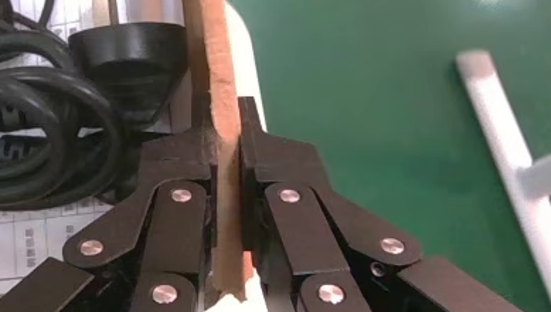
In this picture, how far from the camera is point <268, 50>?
I'd say 46.2 inches.
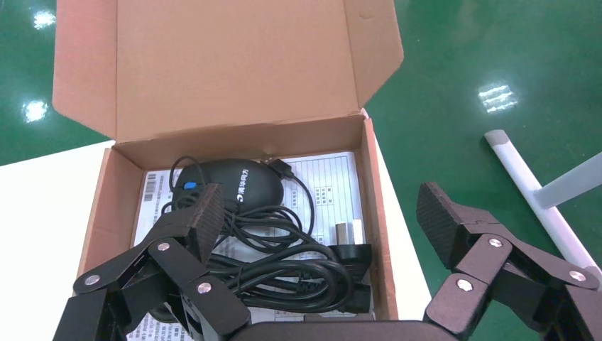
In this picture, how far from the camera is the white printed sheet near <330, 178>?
I'd say 11.3 inches.
